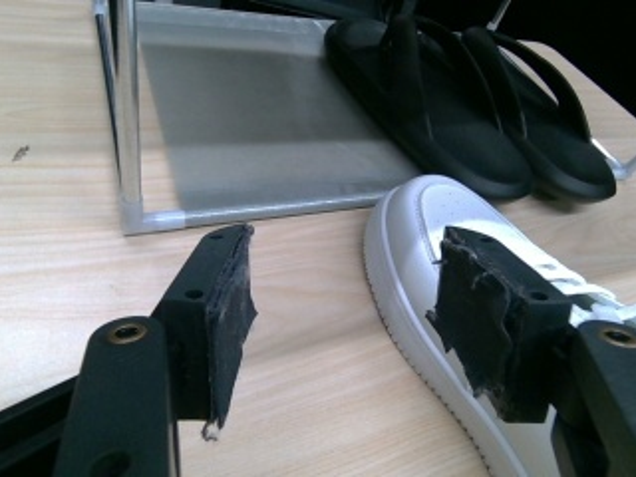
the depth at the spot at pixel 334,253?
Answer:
28.5 cm
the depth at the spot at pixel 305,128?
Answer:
35.3 cm
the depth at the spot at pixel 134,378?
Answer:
5.9 cm
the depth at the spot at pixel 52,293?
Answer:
21.7 cm
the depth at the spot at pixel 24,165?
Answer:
26.0 cm
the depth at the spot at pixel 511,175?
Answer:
33.0 cm
